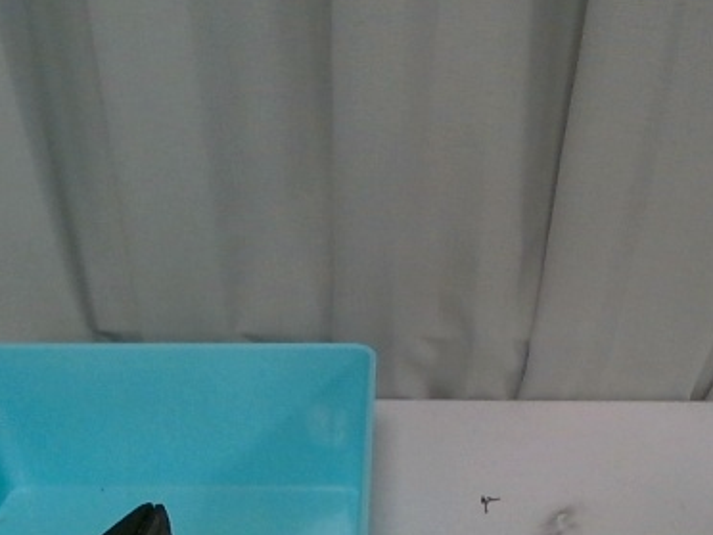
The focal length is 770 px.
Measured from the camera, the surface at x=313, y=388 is 45 centimetres away.
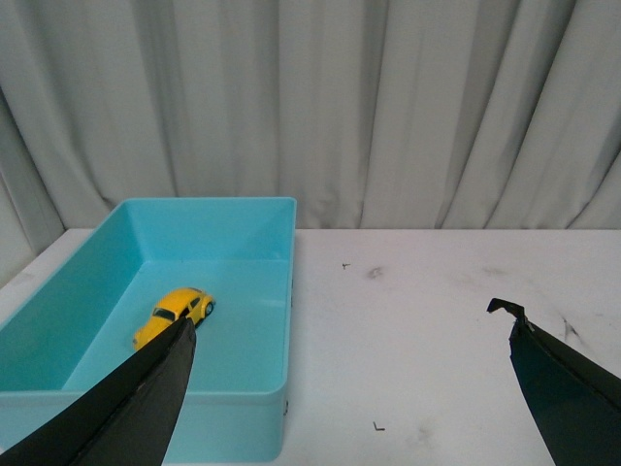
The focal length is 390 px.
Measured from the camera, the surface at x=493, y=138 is 56 centimetres away.
